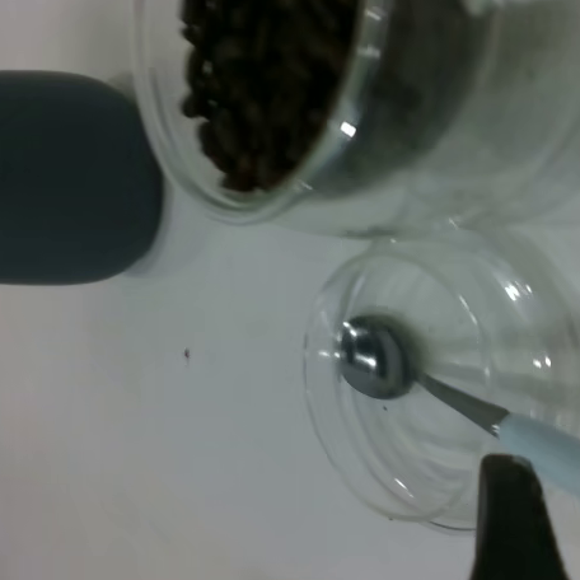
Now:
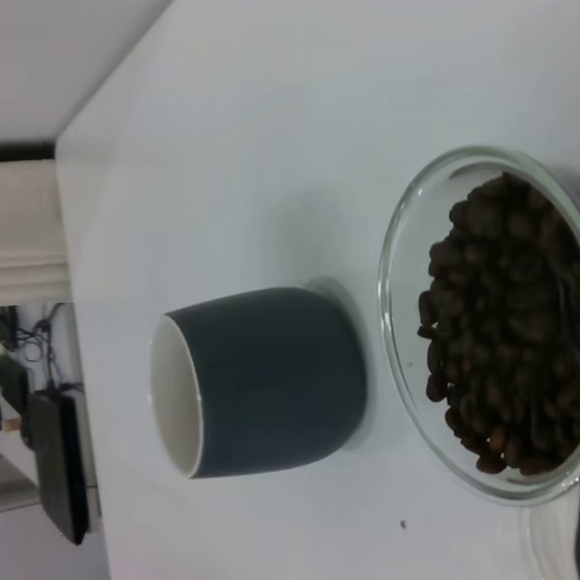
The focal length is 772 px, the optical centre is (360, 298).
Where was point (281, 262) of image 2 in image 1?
[80, 60]
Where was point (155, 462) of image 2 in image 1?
out of view
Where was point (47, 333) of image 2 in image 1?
out of view
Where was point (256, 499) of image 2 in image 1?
[38, 340]
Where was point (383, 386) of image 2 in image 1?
[178, 199]
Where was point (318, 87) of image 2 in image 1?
out of view
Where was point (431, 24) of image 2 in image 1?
out of view
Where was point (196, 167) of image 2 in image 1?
out of view
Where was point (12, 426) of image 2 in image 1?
out of view
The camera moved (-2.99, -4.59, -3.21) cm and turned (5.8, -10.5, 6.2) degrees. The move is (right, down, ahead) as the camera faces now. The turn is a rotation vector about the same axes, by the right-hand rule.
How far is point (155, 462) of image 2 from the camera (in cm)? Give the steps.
Same point in image 1: out of view, so can't triangulate
Depth ≈ 73.3 cm
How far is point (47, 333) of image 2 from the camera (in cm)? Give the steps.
Same point in image 1: out of view, so can't triangulate
Depth ≈ 152.6 cm
